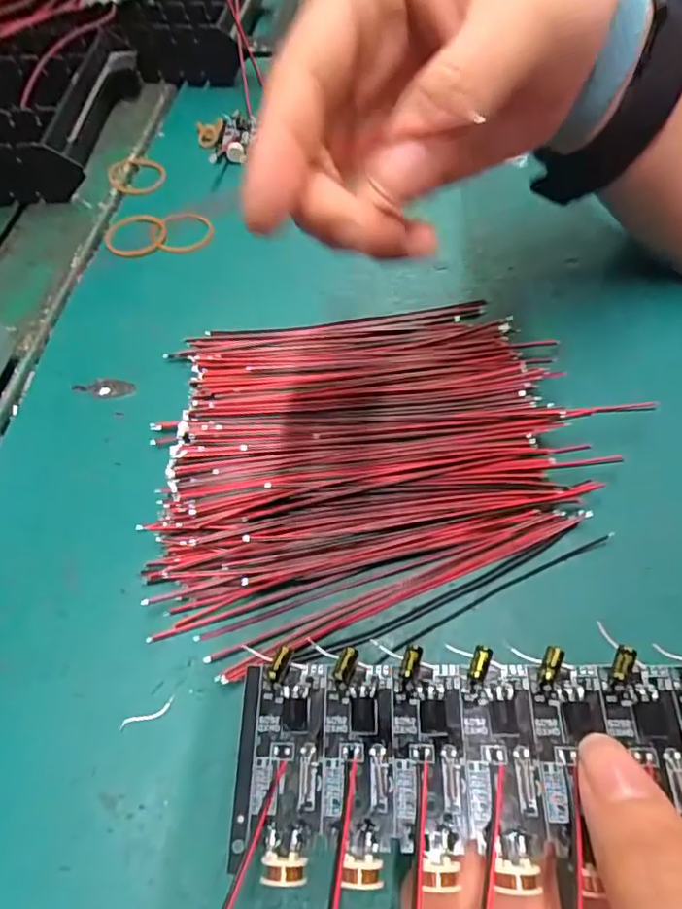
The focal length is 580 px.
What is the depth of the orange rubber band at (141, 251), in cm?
30.8
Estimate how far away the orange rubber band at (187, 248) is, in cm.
30.8
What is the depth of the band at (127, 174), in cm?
33.7
